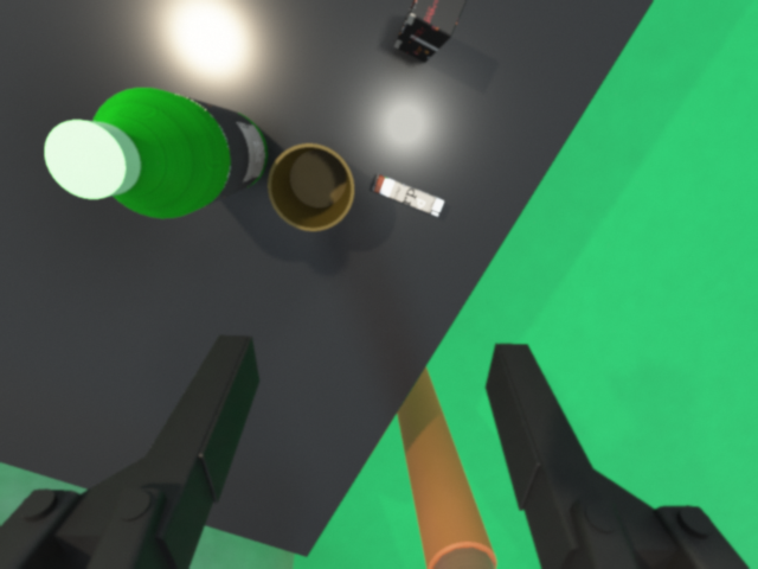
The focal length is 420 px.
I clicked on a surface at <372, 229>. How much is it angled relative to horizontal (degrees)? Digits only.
0
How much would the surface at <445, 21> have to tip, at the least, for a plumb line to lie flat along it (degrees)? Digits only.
90
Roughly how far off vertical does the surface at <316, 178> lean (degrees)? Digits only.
90
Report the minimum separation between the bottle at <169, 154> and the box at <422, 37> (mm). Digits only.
135
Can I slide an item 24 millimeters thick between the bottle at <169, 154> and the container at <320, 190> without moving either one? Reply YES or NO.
NO
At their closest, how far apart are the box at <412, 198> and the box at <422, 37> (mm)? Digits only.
100
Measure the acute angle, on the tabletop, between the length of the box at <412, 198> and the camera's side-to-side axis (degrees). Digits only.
22
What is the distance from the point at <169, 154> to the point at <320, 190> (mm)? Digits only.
190
